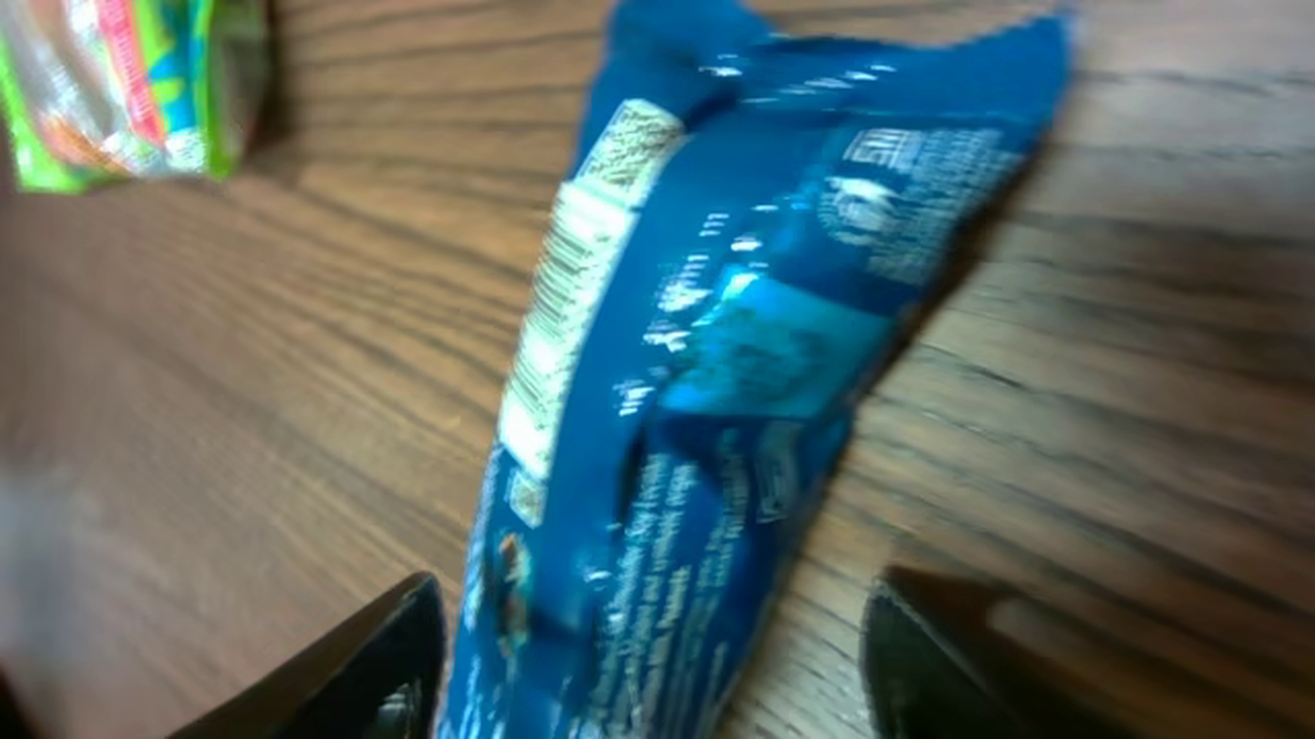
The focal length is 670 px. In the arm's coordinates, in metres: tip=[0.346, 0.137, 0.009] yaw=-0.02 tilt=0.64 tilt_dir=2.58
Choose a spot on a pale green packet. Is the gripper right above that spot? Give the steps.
Pale green packet: at (134, 74)
Going straight down, the gripper lands at: (649, 610)
Error right in the image: about -0.150 m
Error up in the image: about 0.098 m
Image right, in the arm's axes = (cos(yaw), sin(yaw)) = (cos(-0.02), sin(-0.02)) = (1.000, -0.020)
Image up, in the arm's axes = (-sin(yaw), cos(yaw)) = (0.020, 1.000)
Move = error right * image right + error up * image up = -0.150 * (1.000, -0.020) + 0.098 * (0.020, 1.000) = (-0.148, 0.101) m
Target = tip + move = (0.346, 0.137) + (-0.148, 0.101) = (0.198, 0.238) m
Distance to move = sqrt((-0.148)^2 + 0.101^2) = 0.179 m
Lined up (within 0.02 m)? 0.179 >= 0.02, so no
